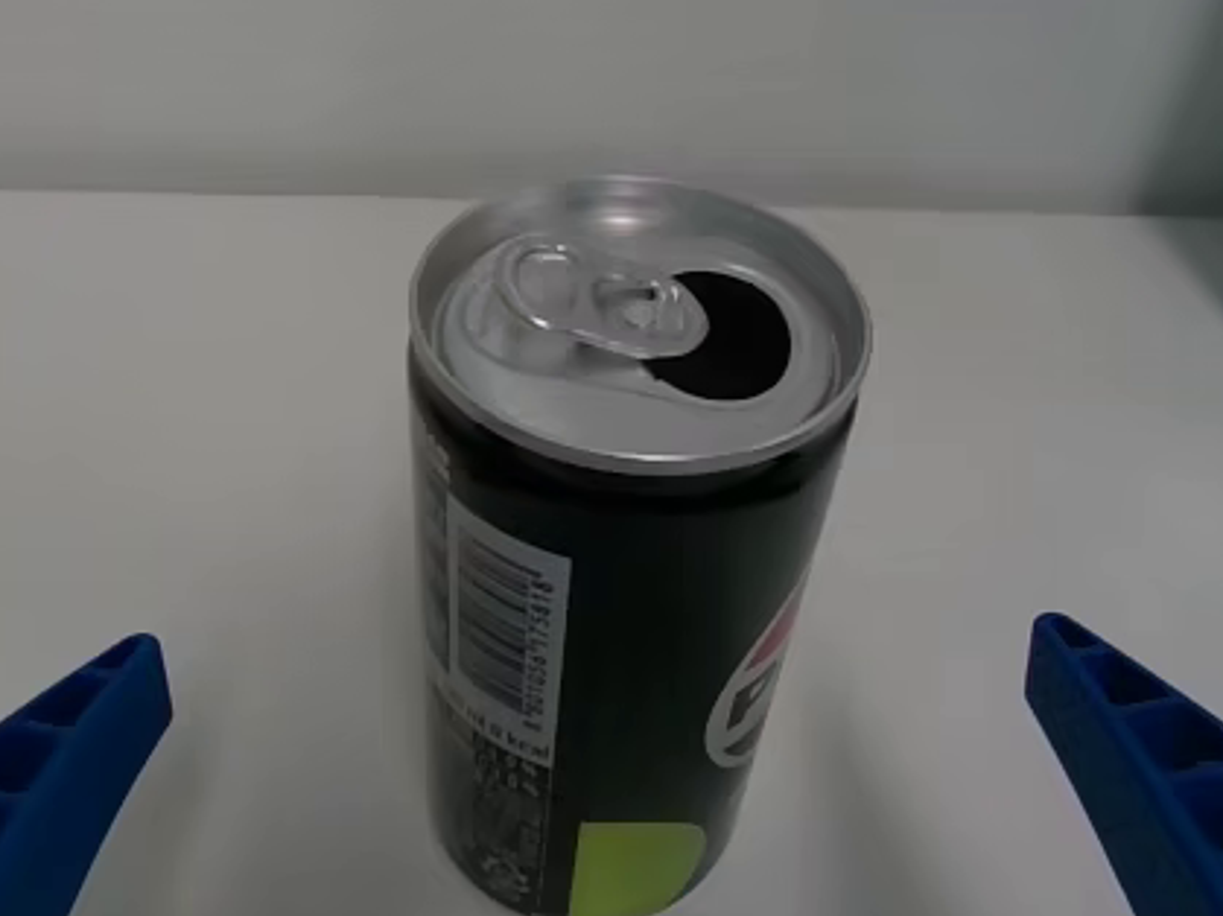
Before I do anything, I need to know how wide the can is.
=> Looks like 0.047 m.
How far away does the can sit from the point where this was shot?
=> The camera is 0.118 m from the can.
